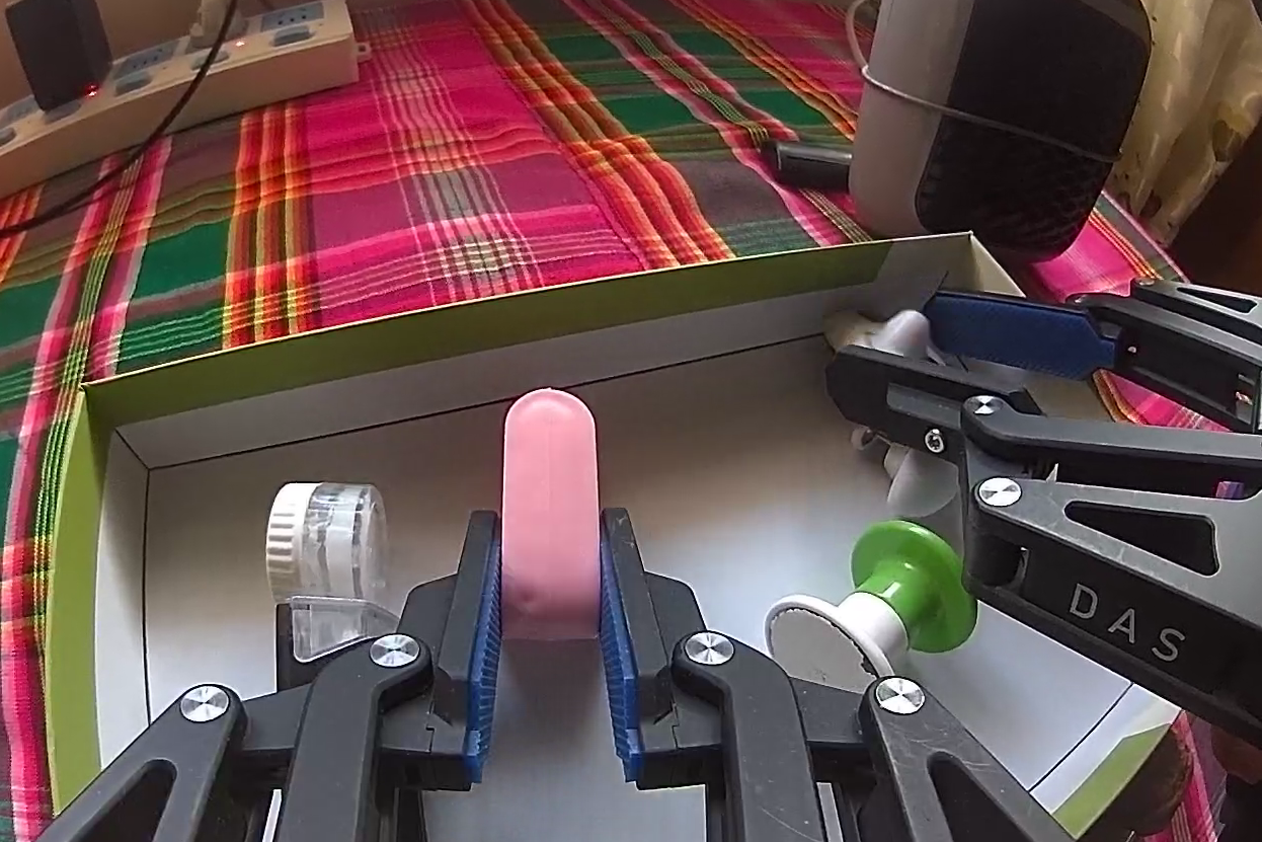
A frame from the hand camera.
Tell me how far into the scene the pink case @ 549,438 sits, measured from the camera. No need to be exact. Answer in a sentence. Seen from the camera, the pink case @ 549,438 lies at a depth of 5 in.
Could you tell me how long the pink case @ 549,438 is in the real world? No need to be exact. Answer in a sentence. The real-world length of the pink case @ 549,438 comes to approximately 2 in.
